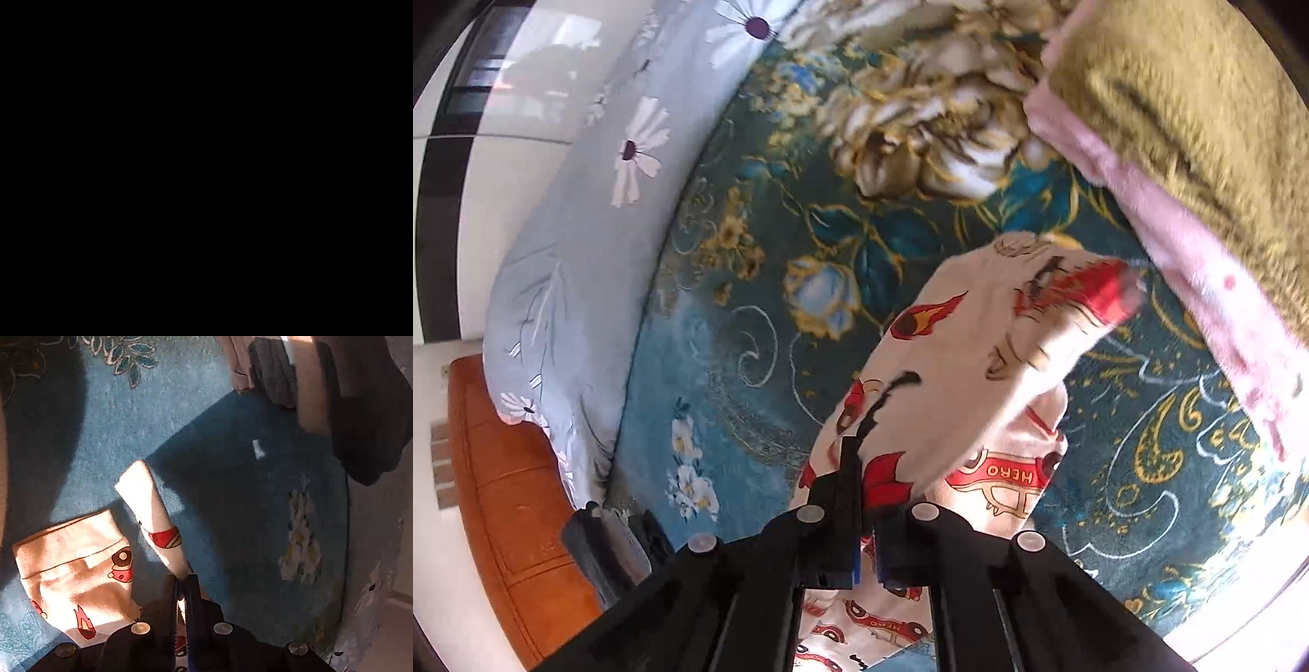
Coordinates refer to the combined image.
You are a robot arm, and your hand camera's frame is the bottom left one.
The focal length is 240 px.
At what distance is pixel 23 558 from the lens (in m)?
0.18

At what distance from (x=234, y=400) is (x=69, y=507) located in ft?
0.83

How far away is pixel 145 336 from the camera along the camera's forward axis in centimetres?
23.4

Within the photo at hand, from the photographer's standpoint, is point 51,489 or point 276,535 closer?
point 51,489

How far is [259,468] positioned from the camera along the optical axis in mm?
360

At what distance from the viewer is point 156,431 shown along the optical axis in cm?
25.9

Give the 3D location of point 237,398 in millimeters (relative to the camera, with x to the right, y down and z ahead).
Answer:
(48, -151, 325)

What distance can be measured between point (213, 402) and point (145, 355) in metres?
0.11

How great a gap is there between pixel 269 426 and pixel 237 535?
181 millimetres

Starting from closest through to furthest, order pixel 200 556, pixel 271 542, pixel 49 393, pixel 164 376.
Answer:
pixel 49 393, pixel 164 376, pixel 200 556, pixel 271 542

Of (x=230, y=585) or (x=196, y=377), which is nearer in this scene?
(x=196, y=377)

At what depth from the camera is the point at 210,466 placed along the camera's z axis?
1.005 feet

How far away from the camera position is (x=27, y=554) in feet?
0.59

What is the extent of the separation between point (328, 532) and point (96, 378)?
0.55m

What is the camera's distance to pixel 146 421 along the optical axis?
0.821 ft

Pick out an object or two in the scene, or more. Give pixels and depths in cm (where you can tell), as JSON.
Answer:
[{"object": "blue floral blanket", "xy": [134, 428], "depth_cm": 24.3}, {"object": "printed garment", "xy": [79, 578]}]

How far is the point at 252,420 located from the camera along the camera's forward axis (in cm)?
34.5

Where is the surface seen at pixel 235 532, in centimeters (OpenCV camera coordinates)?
(4.1, 4.0, 34.3)
